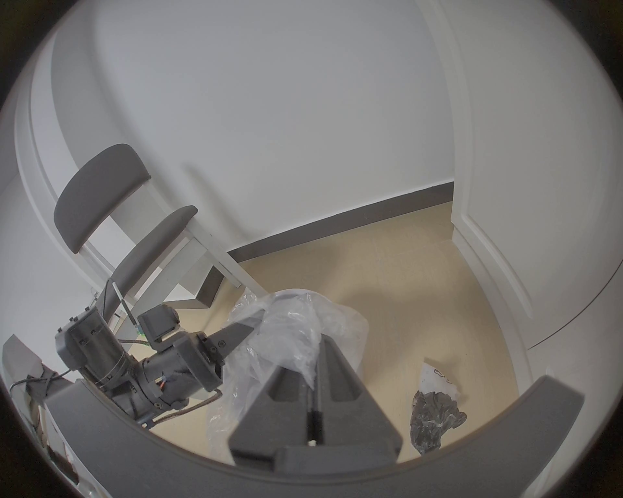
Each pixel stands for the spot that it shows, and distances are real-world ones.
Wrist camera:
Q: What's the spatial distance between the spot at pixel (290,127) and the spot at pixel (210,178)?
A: 0.379 m
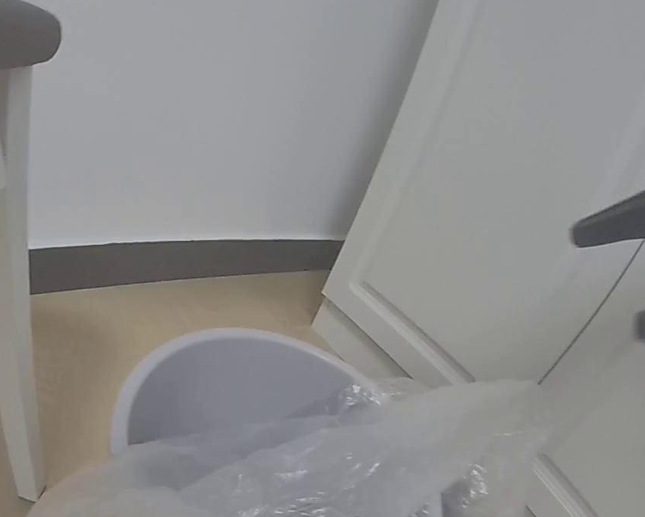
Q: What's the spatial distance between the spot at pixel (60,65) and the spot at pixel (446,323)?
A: 0.676 m
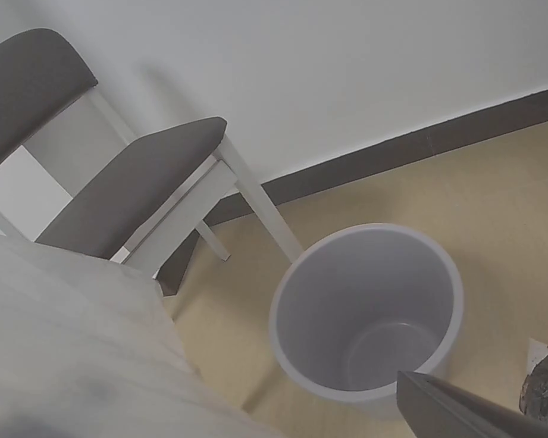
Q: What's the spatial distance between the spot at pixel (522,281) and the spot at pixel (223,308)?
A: 0.665 m
